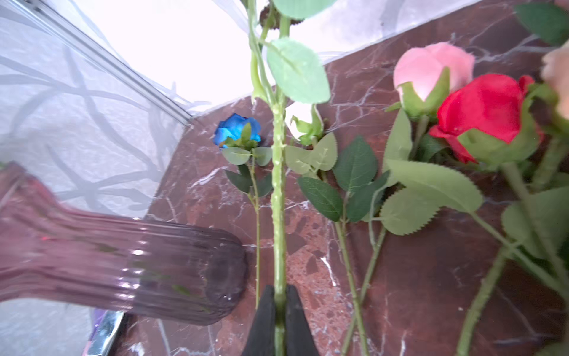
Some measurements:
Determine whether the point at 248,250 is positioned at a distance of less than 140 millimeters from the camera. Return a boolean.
false

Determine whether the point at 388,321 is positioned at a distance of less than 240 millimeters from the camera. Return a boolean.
true

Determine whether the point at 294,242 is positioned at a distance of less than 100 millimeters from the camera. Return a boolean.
false

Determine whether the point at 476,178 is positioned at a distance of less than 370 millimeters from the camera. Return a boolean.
true

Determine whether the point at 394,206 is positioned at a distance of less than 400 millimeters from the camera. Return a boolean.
true

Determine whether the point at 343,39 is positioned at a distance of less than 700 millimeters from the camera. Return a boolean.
true

